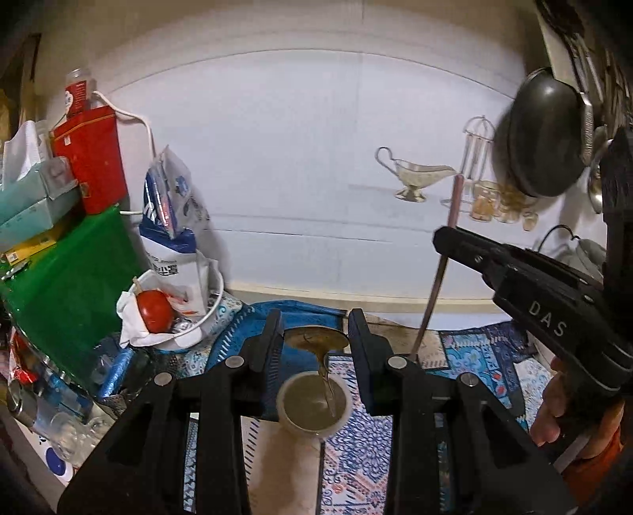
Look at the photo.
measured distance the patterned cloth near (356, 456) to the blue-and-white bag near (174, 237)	389 millimetres
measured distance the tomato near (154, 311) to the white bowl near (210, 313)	93 millimetres
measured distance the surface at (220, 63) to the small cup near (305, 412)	494 millimetres
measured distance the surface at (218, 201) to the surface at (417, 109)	343 millimetres
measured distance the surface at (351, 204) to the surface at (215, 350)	351 millimetres
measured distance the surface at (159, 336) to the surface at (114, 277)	167 millimetres
